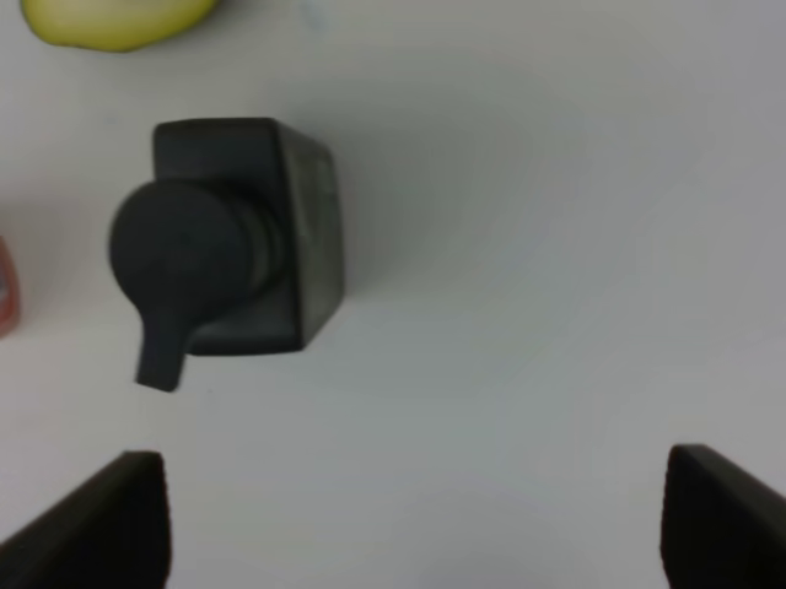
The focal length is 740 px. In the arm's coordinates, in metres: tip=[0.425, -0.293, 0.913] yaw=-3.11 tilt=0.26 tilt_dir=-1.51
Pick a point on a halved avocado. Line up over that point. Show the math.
Halved avocado: pixel (102, 25)
Going straight down, the gripper lands at: (406, 316)
Offset right in the picture ~ -0.107 m
Offset up in the picture ~ 0.108 m
Picture right, in the arm's axes = (cos(yaw), sin(yaw)) = (cos(-3.11), sin(-3.11)) = (-1.000, -0.032)
Picture up, in the arm's axes = (-sin(yaw), cos(yaw)) = (0.032, -1.000)
Move = offset right * picture right + offset up * picture up = -0.107 * (-1.000, -0.032) + 0.108 * (0.032, -1.000) = (0.110, -0.105) m
New position = tip + move = (0.425, -0.293) + (0.110, -0.105) = (0.535, -0.398) m
Length of the move = sqrt(0.110**2 + (-0.105)**2) = 0.152 m
Lined up to begin with (within 0.02 m)? 0.152 >= 0.02, so no
